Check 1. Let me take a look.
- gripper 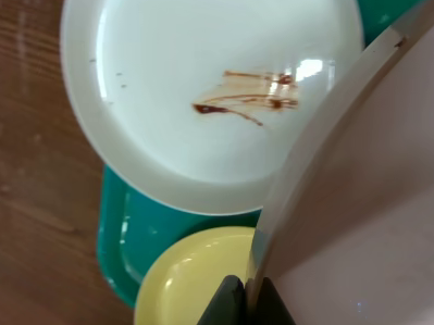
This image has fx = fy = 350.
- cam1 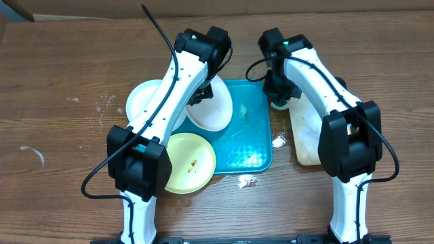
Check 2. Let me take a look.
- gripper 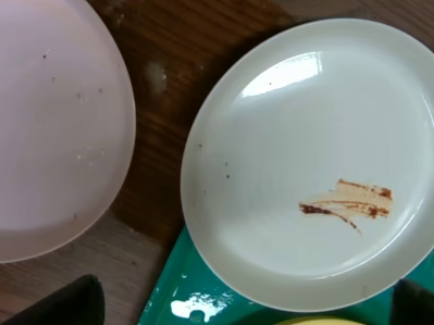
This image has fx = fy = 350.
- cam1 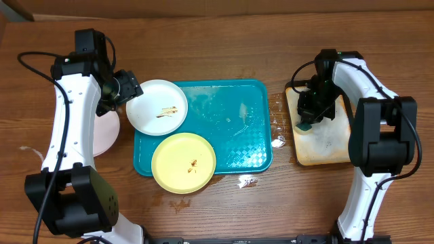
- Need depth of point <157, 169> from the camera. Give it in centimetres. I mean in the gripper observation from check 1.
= 25.8
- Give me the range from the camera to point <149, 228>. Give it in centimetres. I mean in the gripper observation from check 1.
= 29.4
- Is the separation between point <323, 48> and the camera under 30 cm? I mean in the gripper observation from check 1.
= yes
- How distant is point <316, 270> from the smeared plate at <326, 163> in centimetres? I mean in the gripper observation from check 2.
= 7.9
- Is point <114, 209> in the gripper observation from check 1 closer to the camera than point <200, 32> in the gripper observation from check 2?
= no
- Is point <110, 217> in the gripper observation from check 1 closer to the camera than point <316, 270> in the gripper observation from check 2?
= no
